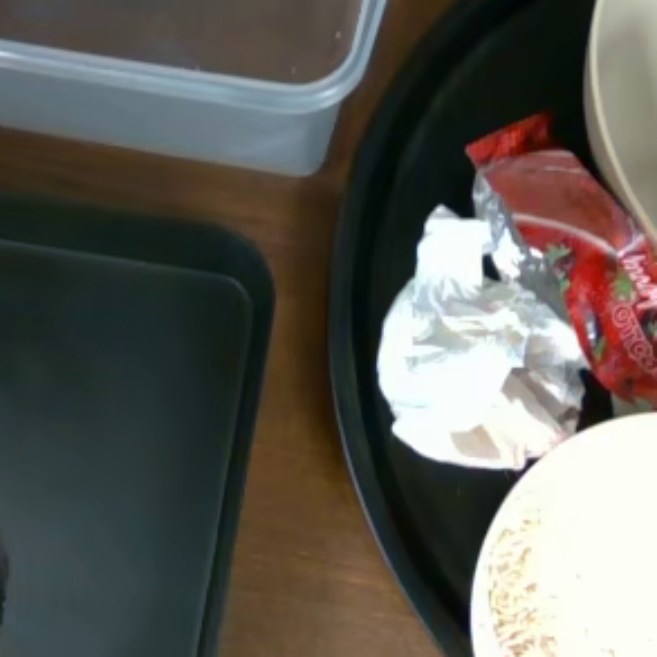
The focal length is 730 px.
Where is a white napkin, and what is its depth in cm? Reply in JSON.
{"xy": [478, 359], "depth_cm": 23.8}
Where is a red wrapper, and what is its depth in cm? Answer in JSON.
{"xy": [626, 306], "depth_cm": 24.9}
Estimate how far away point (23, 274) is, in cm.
27.0
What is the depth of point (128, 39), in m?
0.295
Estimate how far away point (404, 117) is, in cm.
28.4
